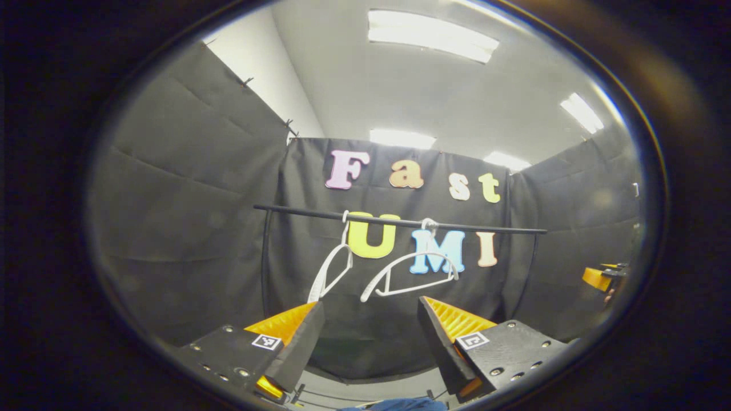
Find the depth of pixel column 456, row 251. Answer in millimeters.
1038 millimeters
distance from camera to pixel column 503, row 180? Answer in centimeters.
119.0 centimeters
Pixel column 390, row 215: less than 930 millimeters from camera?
no
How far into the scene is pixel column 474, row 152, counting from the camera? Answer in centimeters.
317.1 centimeters
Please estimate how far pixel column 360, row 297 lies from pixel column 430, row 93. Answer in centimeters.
265.2 centimeters
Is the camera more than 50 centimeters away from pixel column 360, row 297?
yes
